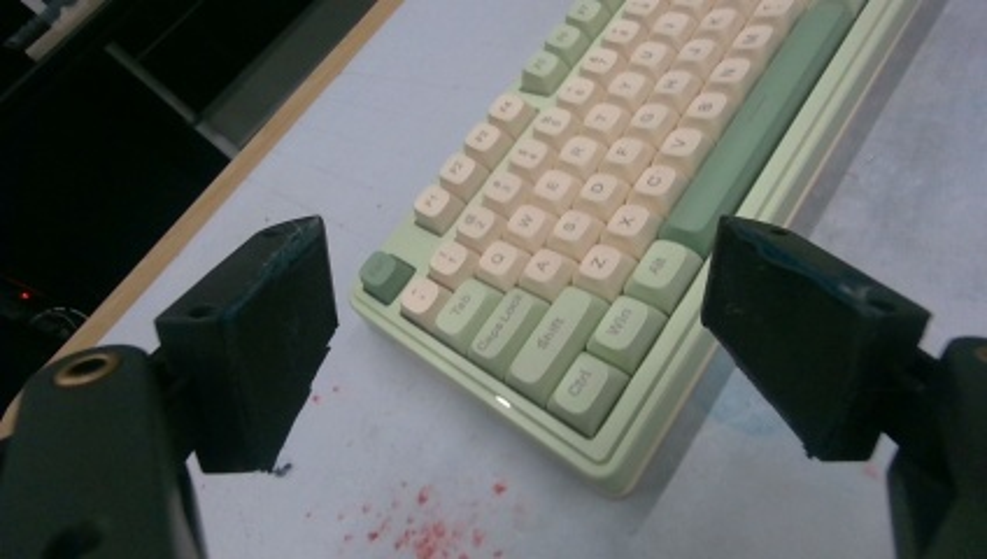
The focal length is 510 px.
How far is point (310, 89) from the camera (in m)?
0.486
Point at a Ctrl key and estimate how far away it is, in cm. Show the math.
Location: (594, 380)
Endpoints: (569, 423), (606, 363)
Size in pixels = √((606 - 569)² + (423 - 363)²) = 70 px
Actual size ≈ 2.1 cm
Distance from the camera = focal length · actual size / size in pixels = 510 · 2.1 / 70 = 15.3 cm
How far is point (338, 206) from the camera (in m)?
0.323
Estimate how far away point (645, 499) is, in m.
0.158
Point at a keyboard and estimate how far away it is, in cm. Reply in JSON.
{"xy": [666, 122], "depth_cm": 19.7}
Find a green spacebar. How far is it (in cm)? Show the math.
Location: (713, 194)
Endpoints: (739, 112), (778, 138)
Size in pixels = √((778 - 739)² + (138 - 112)²) = 47 px
Actual size ≈ 1.6 cm
Distance from the camera = focal length · actual size / size in pixels = 510 · 1.6 / 47 = 17.4 cm
